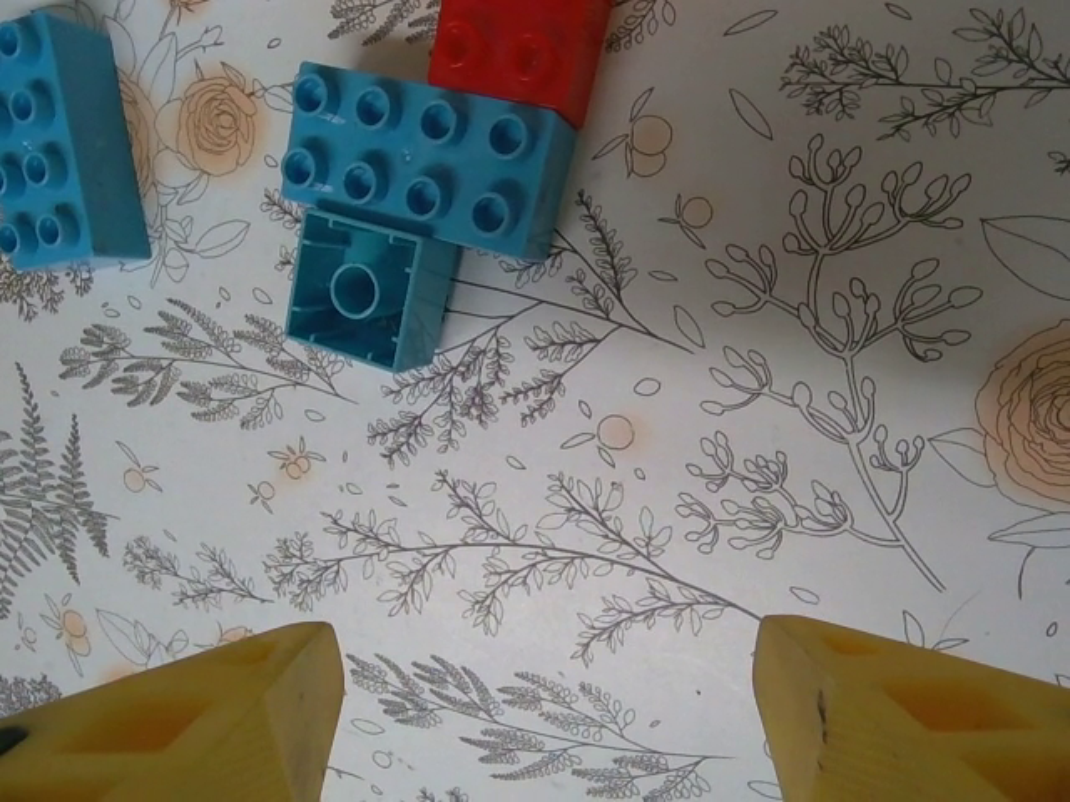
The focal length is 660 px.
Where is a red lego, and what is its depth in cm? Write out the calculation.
Position in the image: (522, 50)
Opposite edges: (439, 31), (596, 64)
Apparent size = sqrt((596 - 439)^2 + (64 - 31)^2) = 160 px
Real size: about 3.4 cm
Distance from the camera = focal length * real size / apparent size = 660 * 3.4 / 160 = 14.0 cm
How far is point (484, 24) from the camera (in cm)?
13.5
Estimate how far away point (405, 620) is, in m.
0.189
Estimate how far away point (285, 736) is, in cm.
7.5
